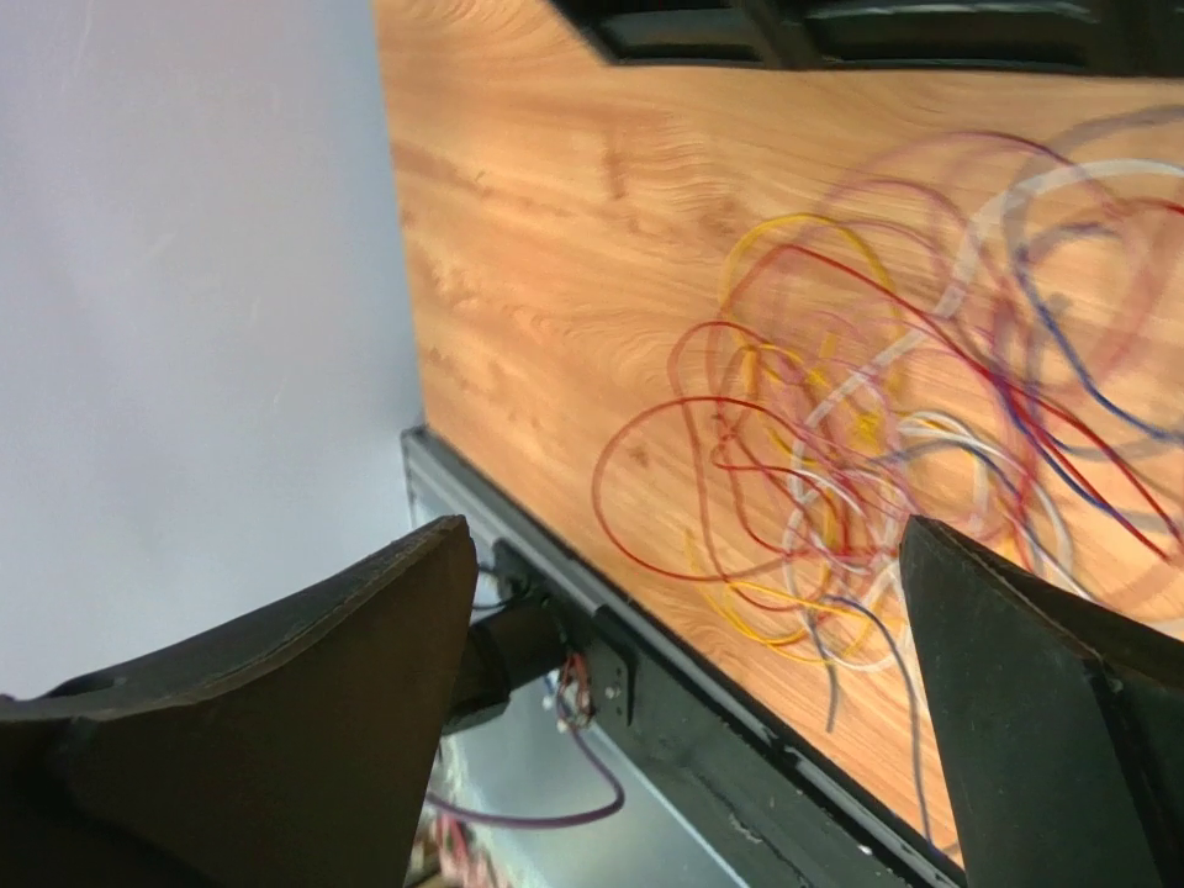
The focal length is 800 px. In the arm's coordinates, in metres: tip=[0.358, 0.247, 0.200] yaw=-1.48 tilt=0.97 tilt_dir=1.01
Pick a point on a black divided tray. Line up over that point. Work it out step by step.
Black divided tray: pixel (1122, 38)
Where the gripper would land: (1110, 361)
Error right in the image ~ 0.008 m
Error up in the image ~ 0.092 m
Image right, in the arm's axes = (cos(yaw), sin(yaw)) = (cos(-1.48), sin(-1.48)) = (0.091, -0.996)
Image up, in the arm's axes = (-sin(yaw), cos(yaw)) = (0.996, 0.091)
Move = error right * image right + error up * image up = 0.008 * (0.091, -0.996) + 0.092 * (0.996, 0.091) = (0.092, 0.000) m
Target = tip + move = (0.358, 0.247) + (0.092, 0.000) = (0.450, 0.247) m
Length of the move = sqrt(0.092**2 + 0.000**2) = 0.092 m
Lined up to begin with (within 0.02 m)? 0.092 >= 0.02, so no
